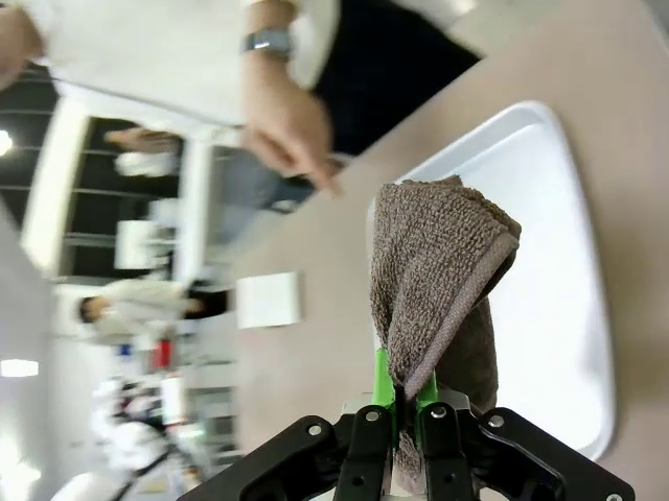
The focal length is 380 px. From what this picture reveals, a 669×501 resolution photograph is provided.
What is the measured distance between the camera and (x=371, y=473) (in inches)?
3.28

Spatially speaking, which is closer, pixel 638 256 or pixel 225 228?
pixel 638 256

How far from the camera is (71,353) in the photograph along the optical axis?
425.6 centimetres

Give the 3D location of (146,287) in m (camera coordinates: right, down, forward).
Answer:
(-1.138, 0.160, 2.205)

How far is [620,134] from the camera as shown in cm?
24.6

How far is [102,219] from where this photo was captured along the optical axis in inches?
197.98

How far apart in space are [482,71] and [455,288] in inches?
15.59

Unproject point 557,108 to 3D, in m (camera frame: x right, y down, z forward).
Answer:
(0.223, -0.150, 0.304)

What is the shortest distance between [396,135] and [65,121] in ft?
20.606

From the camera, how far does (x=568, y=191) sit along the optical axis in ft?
0.987

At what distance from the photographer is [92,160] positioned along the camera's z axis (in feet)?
16.434

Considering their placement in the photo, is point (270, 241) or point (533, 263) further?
point (270, 241)

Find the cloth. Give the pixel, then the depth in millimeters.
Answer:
[439,282], 111 millimeters

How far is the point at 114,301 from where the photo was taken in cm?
208.6

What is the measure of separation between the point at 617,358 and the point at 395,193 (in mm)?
266

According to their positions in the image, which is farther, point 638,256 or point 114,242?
point 114,242

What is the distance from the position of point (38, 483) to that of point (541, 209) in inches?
210.68

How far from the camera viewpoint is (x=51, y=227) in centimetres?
451.6
